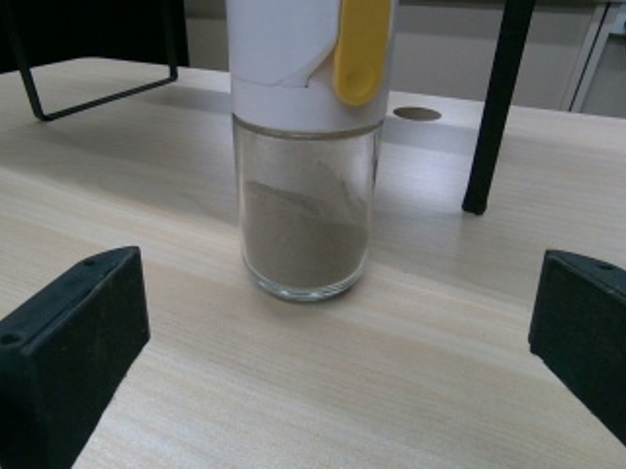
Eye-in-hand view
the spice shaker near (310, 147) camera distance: 16.8 centimeters
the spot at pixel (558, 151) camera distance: 40.8 centimeters
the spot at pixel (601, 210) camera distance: 30.9 centimeters
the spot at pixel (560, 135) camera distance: 44.3 centimeters
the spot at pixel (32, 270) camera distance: 22.2 centimeters
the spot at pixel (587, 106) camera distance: 124.9 centimeters
